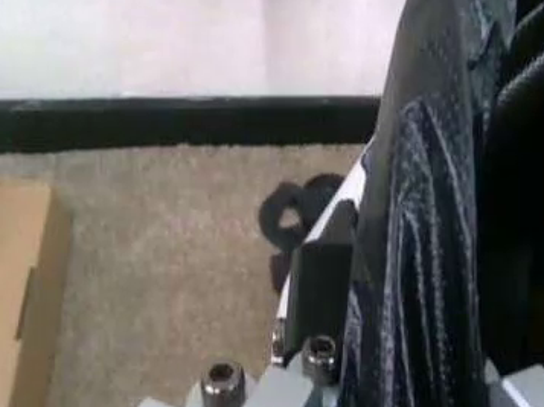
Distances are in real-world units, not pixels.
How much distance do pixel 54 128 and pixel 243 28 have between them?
21.5cm

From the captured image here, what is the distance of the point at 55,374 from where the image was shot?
0.44 m

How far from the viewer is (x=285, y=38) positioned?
1.638ft

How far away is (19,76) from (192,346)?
26.0 cm

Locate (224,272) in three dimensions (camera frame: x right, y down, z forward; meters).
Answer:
(-0.045, 0.052, 0.496)

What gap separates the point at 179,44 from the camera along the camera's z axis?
495 millimetres

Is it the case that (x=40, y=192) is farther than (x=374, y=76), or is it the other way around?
(x=374, y=76)

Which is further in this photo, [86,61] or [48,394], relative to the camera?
[86,61]

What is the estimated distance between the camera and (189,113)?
0.54m

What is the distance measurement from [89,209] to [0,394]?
0.591ft

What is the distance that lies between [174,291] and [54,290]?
10.4 cm

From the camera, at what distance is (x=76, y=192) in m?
0.53

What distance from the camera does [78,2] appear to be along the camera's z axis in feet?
1.51

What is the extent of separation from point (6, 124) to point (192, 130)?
184 mm

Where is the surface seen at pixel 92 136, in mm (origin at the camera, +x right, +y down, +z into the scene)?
(-189, -53, 548)

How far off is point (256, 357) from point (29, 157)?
296mm

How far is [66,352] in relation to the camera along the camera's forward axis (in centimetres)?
45.1

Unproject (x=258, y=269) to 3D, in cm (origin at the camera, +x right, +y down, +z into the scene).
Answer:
(-1.2, 5.0, 50.0)

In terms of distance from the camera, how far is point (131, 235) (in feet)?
1.68

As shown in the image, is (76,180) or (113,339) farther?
(76,180)

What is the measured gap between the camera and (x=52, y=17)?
0.47 metres
